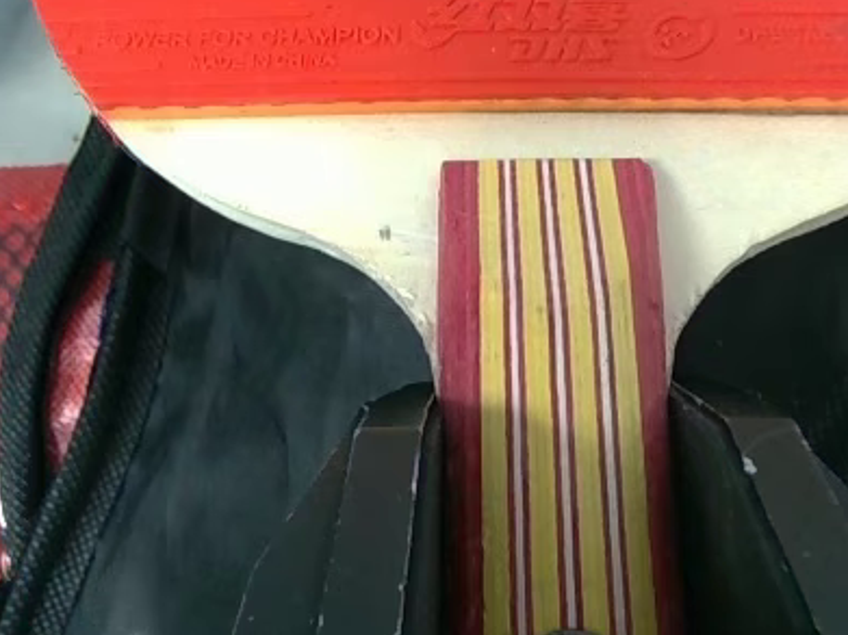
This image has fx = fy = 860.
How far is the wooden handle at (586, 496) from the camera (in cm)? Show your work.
Actual span ≈ 2.1 cm
Endpoints: (454, 502), (671, 493)
Span in pixels = √((671 − 454)² + (502 − 493)²) = 217 px
Depth = focal length × actual span / span in pixels = 860 × 2.1 / 217 = 8.3 cm
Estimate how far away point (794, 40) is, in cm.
10.6
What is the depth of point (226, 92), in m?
0.108
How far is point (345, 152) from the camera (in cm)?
10.5
